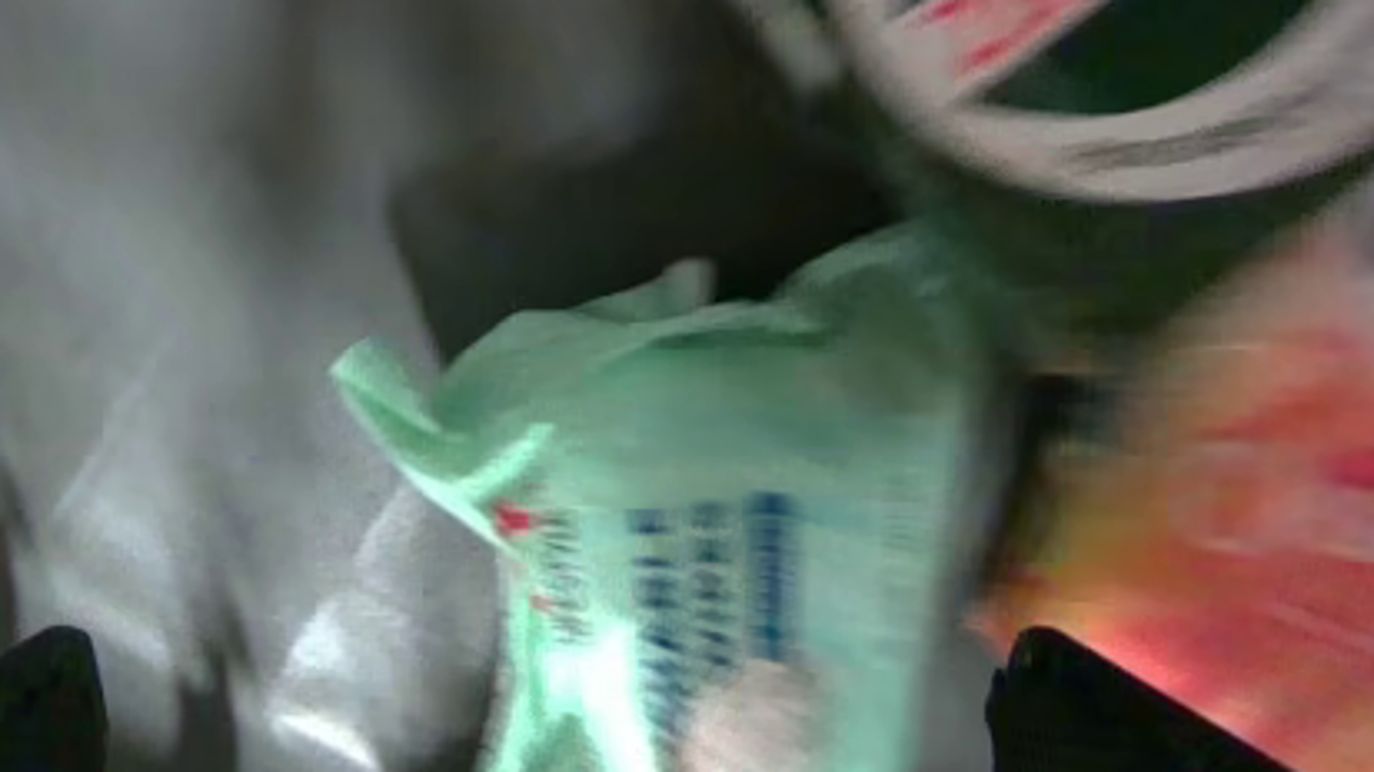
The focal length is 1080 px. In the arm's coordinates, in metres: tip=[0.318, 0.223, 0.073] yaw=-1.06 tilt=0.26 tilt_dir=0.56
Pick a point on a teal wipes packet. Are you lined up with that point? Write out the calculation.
Teal wipes packet: pixel (703, 457)
Going straight down, the gripper lands at: (531, 594)
Offset right in the image ≈ 0.018 m
Offset up in the image ≈ 0.015 m
Image right, in the arm's axes = (cos(yaw), sin(yaw)) = (cos(-1.06), sin(-1.06)) = (0.489, -0.872)
Image up, in the arm's axes = (-sin(yaw), cos(yaw)) = (0.872, 0.489)
Move = offset right · image right + offset up · image up = 0.018 · (0.489, -0.872) + 0.015 · (0.872, 0.489) = (0.022, -0.008) m
Goal = tip + move = (0.318, 0.223) + (0.022, -0.008) = (0.340, 0.215) m
Length of the move = √(0.022² + (-0.008)²) = 0.023 m
Lined up (within 0.02 m)? 0.023 ≥ 0.02, so no
